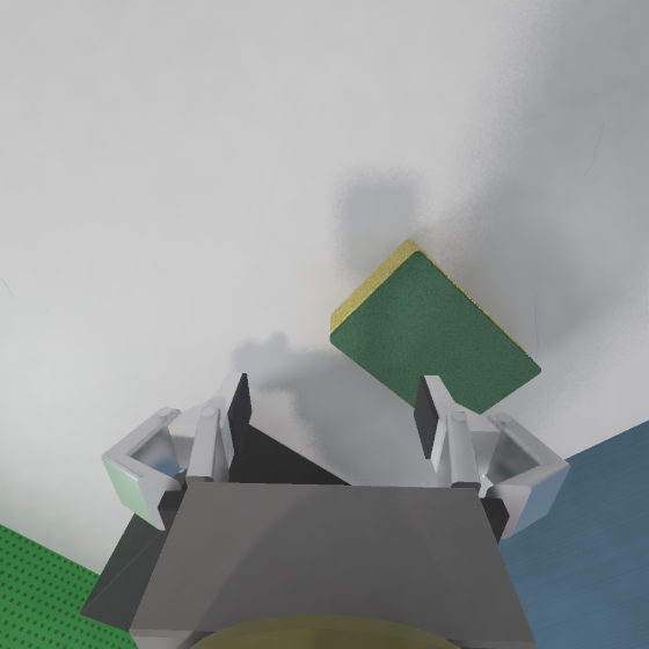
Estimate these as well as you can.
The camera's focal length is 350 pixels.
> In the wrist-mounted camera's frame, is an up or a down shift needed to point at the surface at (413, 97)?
up
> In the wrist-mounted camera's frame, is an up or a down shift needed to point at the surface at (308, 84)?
up
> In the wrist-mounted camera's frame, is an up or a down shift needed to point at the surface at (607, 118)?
up
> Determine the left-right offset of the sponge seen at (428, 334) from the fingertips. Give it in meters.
right: 0.051
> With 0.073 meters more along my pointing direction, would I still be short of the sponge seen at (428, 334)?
no
